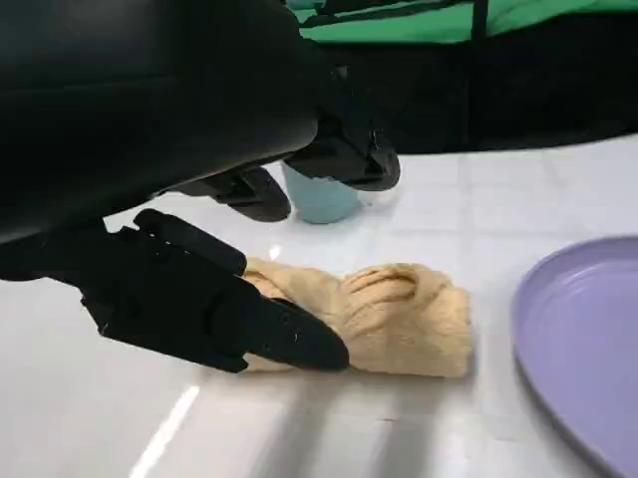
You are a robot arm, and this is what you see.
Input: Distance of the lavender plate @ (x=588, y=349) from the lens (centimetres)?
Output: It's about 22.5 centimetres away.
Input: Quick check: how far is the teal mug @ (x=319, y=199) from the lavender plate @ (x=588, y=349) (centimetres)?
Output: Just about 24.9 centimetres.
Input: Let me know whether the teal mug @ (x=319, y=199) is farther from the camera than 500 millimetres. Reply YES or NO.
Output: NO.
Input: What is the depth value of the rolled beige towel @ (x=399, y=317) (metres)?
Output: It's roughly 0.221 metres from the lens.
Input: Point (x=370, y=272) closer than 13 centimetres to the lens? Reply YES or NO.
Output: NO.
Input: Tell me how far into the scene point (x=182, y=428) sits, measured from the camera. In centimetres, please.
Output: Its depth is about 23.7 centimetres.
